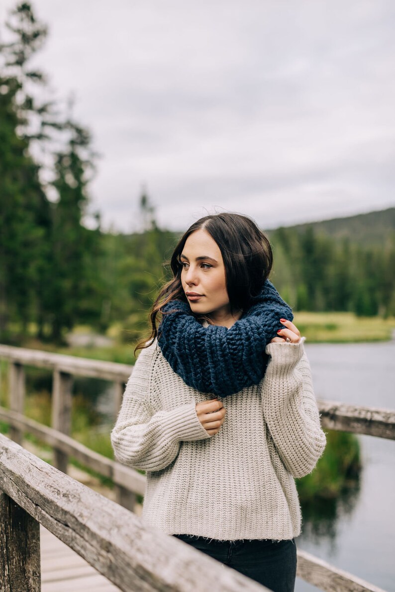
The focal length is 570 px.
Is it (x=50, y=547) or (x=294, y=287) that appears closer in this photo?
(x=50, y=547)

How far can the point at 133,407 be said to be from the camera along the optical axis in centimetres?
169

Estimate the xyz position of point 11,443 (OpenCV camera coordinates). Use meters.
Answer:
(-0.55, 0.44, 1.68)

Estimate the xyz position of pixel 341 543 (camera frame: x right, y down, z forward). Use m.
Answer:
(1.59, 2.74, 6.27)

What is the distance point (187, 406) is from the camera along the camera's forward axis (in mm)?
1570

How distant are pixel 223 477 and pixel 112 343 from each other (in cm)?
2806

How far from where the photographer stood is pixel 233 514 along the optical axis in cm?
149

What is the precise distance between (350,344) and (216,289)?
30201 mm

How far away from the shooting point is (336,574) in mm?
2059

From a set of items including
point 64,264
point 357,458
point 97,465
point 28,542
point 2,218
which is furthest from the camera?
point 64,264

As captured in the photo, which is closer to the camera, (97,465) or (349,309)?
(97,465)

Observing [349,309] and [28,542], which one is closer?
[28,542]

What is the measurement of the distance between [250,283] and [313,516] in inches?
226

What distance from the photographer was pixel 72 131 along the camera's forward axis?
79.6ft

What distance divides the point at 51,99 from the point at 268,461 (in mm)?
24353

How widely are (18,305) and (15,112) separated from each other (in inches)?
319

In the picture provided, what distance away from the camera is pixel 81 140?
24.6m

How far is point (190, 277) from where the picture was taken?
1.62 metres

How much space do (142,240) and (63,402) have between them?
1549 inches

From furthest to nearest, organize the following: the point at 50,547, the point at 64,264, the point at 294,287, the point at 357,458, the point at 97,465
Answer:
the point at 294,287 → the point at 64,264 → the point at 357,458 → the point at 97,465 → the point at 50,547

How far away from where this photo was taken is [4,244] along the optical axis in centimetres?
2175

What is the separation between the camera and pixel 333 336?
32.8m

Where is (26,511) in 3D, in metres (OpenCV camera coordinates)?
(-0.45, 0.57, 1.50)
